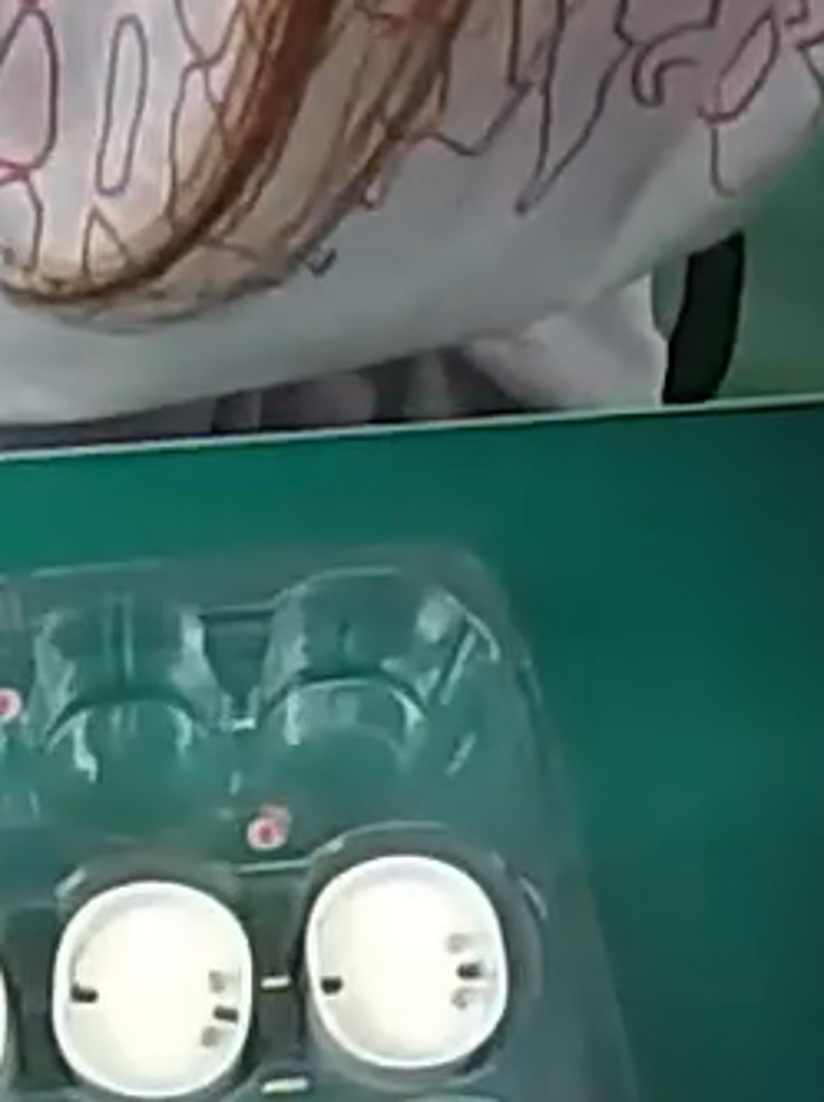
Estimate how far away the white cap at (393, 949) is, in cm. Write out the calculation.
Edges: (406, 853), (406, 1071)
Real size ≈ 3.2 cm
Size in the image = 1071 - 853 = 218 px
Focal length ≈ 1990 px
Distance from the camera = focal length · real size / size in the image = 1990 · 3.2 / 218 = 29.2 cm
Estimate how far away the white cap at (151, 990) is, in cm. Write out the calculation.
Edges: (151, 880), (151, 1101)
Real size ≈ 3.2 cm
Size in the image = 1101 - 880 = 221 px
Distance from the camera = focal length · real size / size in the image = 1990 · 3.2 / 221 = 28.8 cm
